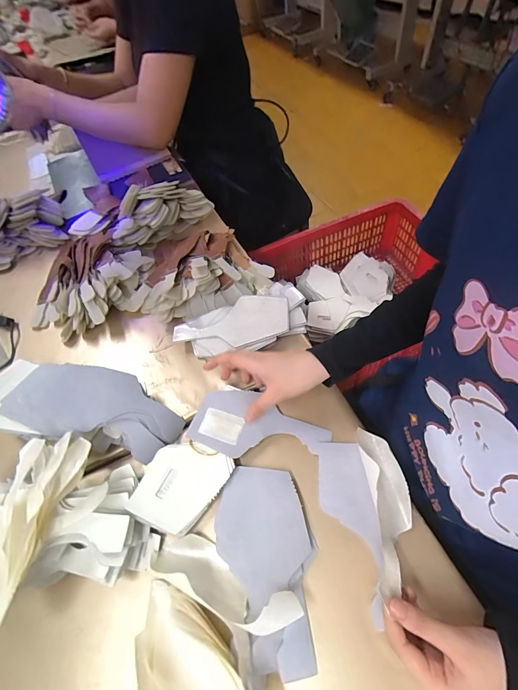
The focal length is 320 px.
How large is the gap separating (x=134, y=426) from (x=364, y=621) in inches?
12.94

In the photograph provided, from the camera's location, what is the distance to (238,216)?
0.939 metres

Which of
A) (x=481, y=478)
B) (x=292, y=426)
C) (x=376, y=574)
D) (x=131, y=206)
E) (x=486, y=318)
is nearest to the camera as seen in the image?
(x=486, y=318)

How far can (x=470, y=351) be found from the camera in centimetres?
24.1

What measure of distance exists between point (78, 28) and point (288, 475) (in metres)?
2.114

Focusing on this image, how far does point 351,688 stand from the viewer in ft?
0.984

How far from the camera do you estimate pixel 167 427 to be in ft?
1.438

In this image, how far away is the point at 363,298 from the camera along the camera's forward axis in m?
0.877

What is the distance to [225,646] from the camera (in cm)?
30.9

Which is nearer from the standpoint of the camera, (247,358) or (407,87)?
(247,358)

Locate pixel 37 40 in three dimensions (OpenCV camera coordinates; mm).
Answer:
(-1199, -1652, 1756)

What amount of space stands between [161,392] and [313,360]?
0.233 metres

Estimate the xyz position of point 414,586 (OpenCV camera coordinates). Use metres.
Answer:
(0.161, 0.250, 0.336)

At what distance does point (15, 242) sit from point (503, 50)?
211.1 centimetres

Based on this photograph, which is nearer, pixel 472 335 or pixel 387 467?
pixel 472 335

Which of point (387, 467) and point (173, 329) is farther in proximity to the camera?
point (173, 329)

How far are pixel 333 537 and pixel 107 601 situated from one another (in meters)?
0.259

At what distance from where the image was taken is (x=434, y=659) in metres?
0.270

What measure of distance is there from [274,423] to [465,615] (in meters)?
0.270

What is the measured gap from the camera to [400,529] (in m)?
0.359

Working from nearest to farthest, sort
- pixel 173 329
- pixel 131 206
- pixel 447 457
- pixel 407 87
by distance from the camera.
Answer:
pixel 447 457 → pixel 173 329 → pixel 131 206 → pixel 407 87

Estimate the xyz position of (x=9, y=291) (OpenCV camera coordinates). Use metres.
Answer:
(-0.533, -0.113, 0.692)

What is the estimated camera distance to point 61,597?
1.176ft
